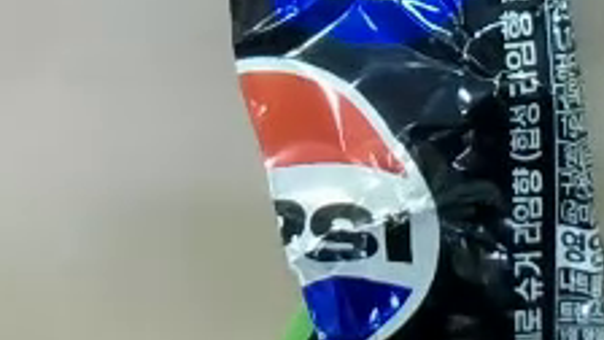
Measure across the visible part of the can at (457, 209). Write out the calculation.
Physical size ≈ 4.2 cm
Edges: (277, 216), (595, 204)
Size in the image = √((595 − 277)² + (216 − 204)²) = 318 px
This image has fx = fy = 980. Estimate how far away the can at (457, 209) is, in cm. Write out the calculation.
Depth = focal length × physical size ÷ size in the image = 980 × 4.2 ÷ 318 = 12.9 cm
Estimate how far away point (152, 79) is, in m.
0.178
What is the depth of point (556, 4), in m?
0.125
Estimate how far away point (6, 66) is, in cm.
17.8
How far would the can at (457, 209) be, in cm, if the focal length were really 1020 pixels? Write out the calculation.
Depth = focal length × physical size ÷ size in the image = 1020 × 4.2 ÷ 318 = 13.5 cm
